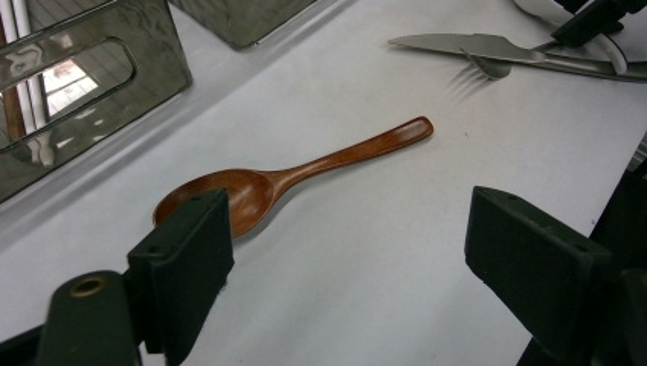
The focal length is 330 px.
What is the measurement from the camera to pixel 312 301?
0.587 ft

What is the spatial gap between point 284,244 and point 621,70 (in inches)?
11.91

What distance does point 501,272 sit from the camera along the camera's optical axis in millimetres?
82

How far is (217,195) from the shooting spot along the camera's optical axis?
93 mm

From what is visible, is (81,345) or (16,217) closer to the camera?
(81,345)

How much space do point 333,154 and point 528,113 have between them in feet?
0.516

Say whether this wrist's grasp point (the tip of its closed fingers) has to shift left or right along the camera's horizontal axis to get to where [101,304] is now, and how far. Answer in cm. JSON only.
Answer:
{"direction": "left", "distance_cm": 4.8}

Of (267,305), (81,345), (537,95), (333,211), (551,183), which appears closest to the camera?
(81,345)

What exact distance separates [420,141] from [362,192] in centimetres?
5.9

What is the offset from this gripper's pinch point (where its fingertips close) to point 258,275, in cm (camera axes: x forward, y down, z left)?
(6.9, 4.3, 4.5)

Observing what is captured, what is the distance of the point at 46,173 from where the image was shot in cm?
19.2

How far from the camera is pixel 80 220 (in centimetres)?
18.6

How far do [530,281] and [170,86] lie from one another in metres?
0.222

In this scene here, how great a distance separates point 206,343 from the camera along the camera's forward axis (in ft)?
0.544

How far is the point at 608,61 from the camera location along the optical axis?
0.889 feet

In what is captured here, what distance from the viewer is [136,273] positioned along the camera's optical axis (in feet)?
0.214

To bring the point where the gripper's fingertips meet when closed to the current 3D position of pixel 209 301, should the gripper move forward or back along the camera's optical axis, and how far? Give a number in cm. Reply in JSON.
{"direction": "back", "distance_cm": 2.9}

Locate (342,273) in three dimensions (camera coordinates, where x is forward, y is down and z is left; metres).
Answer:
(0.186, 0.051, -0.011)

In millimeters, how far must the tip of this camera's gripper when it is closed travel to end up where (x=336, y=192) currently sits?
94

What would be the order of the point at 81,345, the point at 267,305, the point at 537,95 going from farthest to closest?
the point at 537,95 → the point at 267,305 → the point at 81,345

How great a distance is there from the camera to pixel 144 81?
0.199m

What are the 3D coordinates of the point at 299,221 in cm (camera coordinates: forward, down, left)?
(19.7, 2.3, 1.4)

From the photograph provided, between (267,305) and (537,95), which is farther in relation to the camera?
(537,95)

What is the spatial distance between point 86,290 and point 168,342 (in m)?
0.019

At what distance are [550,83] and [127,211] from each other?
0.320 meters

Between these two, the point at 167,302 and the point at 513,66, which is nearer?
the point at 167,302

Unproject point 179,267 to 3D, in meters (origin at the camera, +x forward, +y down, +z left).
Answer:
(0.068, 0.017, 0.030)
